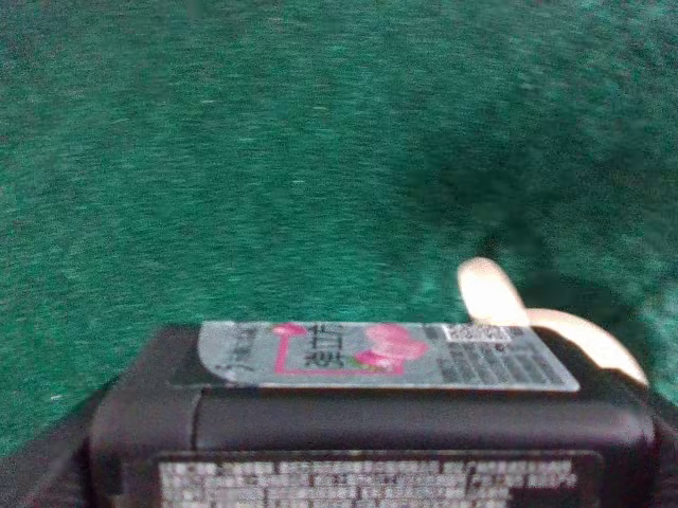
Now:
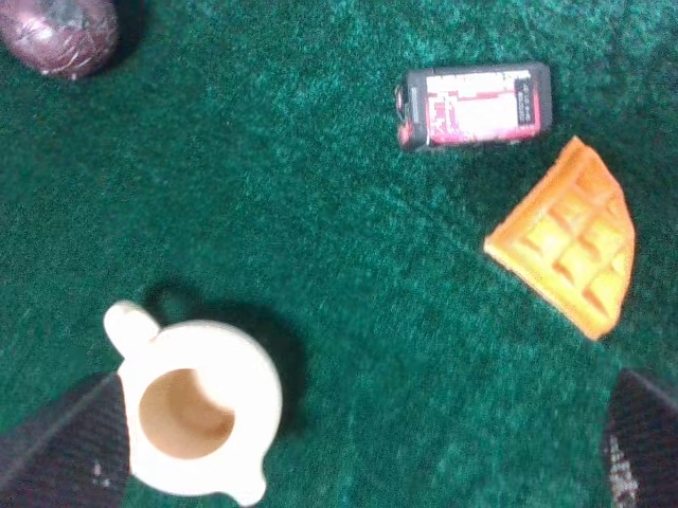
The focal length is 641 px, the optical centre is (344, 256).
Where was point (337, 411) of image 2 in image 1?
out of view
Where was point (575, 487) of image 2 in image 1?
out of view
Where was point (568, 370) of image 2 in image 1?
out of view
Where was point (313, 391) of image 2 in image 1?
out of view
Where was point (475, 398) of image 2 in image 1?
out of view
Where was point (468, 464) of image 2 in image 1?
out of view
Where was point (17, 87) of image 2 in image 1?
out of view
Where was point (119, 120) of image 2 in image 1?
out of view
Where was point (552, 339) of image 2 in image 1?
out of view
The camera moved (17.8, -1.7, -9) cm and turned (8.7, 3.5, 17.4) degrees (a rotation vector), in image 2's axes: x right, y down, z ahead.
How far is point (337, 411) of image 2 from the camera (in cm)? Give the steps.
Same point in image 1: out of view, so can't triangulate
Depth ≈ 33.0 cm
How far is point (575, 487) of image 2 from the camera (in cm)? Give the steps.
Same point in image 1: out of view, so can't triangulate
Depth ≈ 33.3 cm
